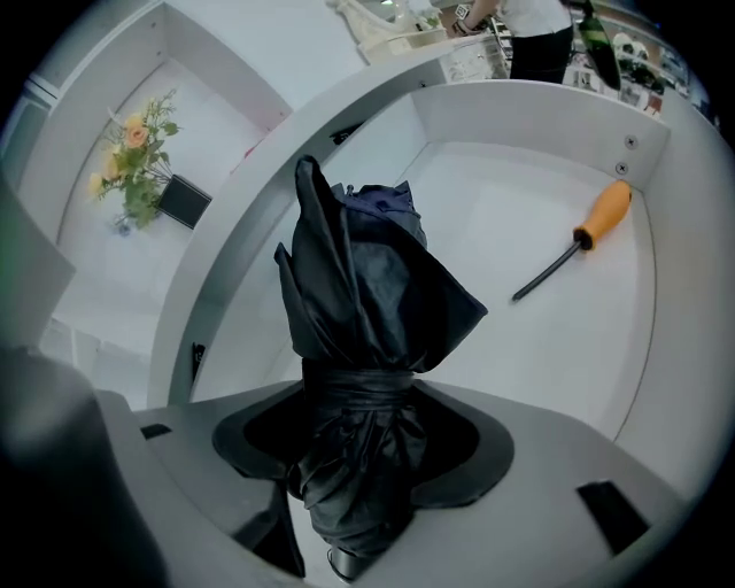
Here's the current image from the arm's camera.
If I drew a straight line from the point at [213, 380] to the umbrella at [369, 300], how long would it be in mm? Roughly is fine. 196
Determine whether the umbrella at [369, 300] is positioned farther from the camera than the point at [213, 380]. No
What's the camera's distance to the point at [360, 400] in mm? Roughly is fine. 77
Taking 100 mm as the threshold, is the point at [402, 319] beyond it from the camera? No
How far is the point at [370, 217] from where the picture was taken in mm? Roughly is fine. 82
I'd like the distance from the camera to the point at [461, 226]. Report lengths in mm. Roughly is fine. 136
